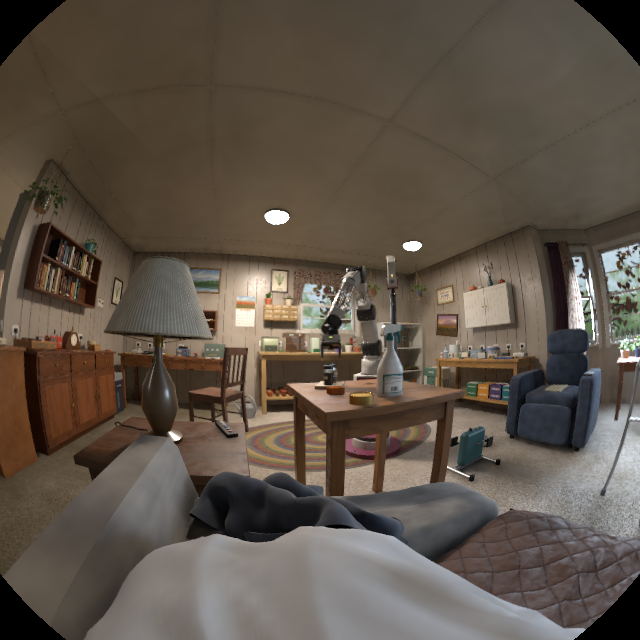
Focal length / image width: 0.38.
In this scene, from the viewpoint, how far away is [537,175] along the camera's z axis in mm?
1379

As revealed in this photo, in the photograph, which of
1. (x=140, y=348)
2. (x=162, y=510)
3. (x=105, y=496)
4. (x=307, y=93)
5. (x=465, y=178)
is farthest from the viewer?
(x=140, y=348)

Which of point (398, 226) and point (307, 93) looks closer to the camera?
point (307, 93)

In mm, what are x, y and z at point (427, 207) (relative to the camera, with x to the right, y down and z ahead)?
(1196, -1252, 2364)

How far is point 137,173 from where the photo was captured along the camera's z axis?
1.544 metres

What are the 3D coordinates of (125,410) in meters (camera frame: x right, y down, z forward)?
(-2.575, 1.198, 2.389)

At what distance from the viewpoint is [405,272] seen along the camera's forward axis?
187.83 inches

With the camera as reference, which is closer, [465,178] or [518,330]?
[465,178]

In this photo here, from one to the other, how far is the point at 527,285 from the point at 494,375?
1339mm

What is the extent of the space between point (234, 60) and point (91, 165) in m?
1.643

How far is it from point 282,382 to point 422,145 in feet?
11.929

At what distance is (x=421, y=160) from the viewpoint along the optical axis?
1640 millimetres

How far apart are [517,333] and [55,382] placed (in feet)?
16.053

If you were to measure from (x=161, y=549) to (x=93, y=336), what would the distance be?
3.447 metres

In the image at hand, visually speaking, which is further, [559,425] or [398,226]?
[398,226]

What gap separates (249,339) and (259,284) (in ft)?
2.968

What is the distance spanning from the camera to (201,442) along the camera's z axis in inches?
28.18

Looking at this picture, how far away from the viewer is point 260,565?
0.103m

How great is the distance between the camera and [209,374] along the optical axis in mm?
3493

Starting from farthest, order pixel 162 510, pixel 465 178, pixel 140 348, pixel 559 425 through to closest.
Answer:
pixel 140 348 > pixel 465 178 > pixel 559 425 > pixel 162 510

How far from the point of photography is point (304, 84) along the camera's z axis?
0.994 m

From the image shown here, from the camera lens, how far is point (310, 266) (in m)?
4.213

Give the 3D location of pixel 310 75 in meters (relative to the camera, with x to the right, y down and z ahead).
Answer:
(-0.055, -1.421, 0.925)
